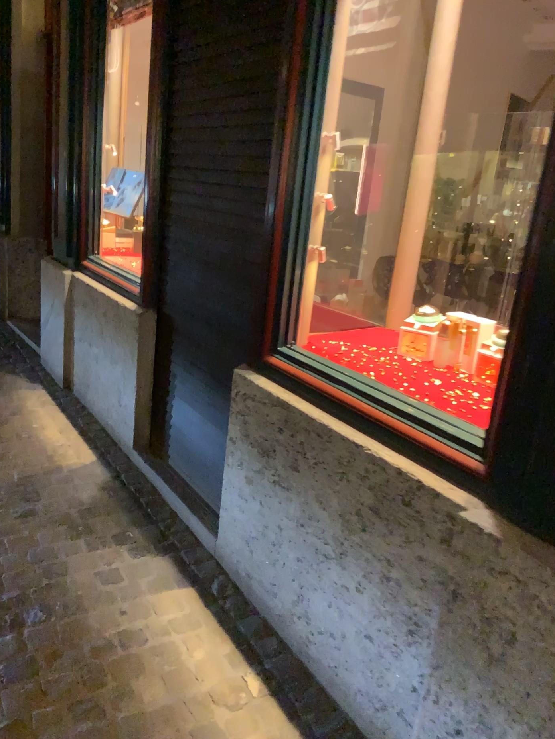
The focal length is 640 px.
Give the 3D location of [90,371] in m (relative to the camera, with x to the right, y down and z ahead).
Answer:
(-1.02, 0.01, 3.46)

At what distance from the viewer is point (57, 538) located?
2371mm

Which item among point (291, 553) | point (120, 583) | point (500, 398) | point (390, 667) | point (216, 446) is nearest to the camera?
point (500, 398)

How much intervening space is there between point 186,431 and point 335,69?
59.1 inches

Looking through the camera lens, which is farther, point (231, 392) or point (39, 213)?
point (39, 213)

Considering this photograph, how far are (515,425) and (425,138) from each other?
1394 mm

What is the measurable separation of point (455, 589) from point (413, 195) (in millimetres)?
1512

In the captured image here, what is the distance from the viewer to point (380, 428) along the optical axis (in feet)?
5.28

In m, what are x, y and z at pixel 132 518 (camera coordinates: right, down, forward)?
(-0.59, 0.60, 2.57)

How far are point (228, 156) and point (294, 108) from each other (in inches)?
19.2

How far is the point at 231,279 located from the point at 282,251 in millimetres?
396

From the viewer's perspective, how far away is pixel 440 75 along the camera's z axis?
7.24 ft

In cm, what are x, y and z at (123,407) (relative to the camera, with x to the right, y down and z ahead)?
(-77, 19, 318)

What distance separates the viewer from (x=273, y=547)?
2.02 m

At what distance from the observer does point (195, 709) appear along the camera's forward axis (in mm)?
1704

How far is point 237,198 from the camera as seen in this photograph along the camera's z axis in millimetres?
2263

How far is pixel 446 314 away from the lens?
2.04 metres

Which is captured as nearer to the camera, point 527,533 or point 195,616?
point 527,533

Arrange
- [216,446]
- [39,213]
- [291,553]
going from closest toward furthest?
1. [291,553]
2. [216,446]
3. [39,213]

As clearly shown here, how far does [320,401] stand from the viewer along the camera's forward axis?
5.94ft

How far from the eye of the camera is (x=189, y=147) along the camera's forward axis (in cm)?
255

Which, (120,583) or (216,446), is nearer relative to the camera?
(120,583)

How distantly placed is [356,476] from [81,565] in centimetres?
114
